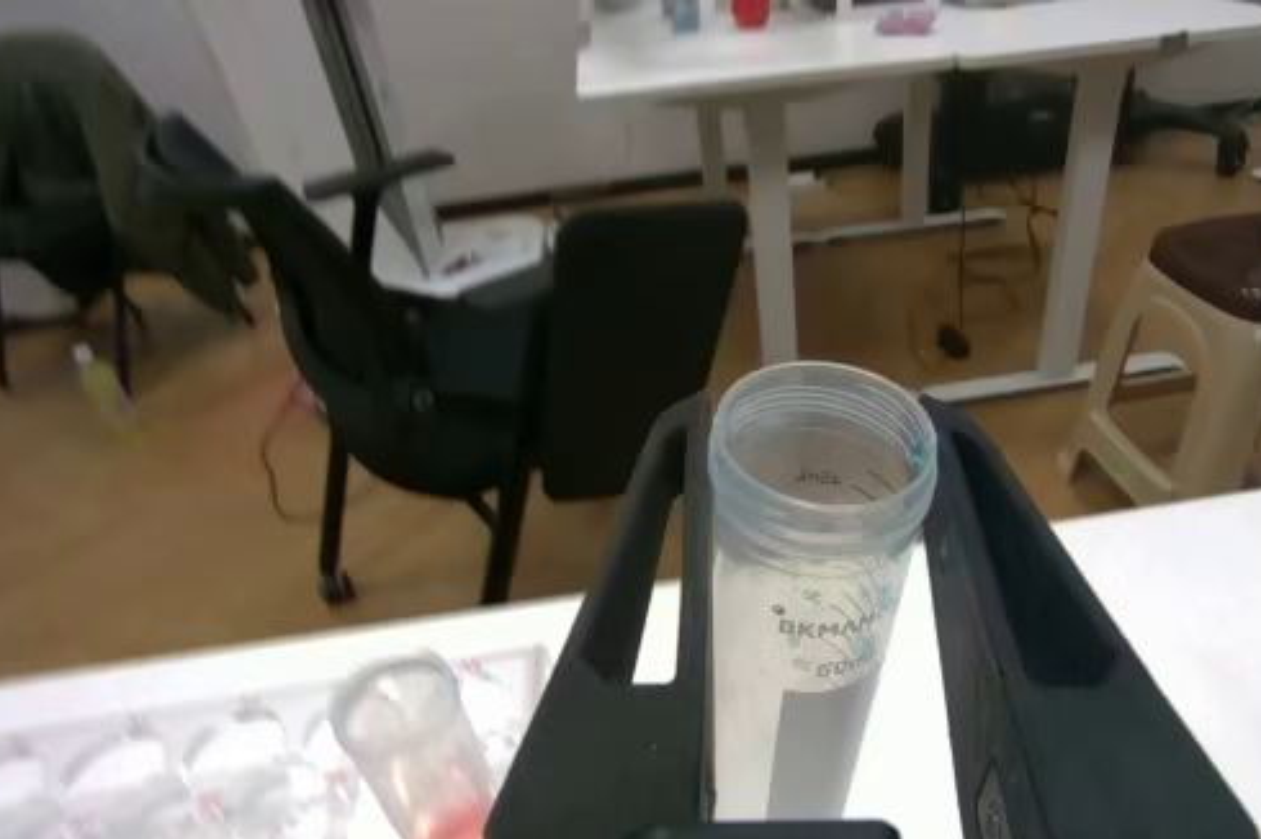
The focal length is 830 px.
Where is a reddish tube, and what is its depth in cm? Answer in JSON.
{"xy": [418, 773], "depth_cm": 20.8}
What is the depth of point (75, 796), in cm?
30.7
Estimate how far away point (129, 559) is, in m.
1.56
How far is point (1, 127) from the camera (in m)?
2.03
